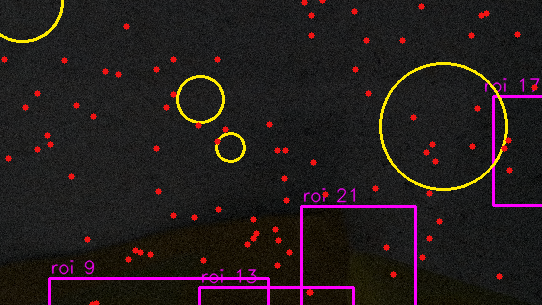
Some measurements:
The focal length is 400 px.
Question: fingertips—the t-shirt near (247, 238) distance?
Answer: It measures 3.7 cm.

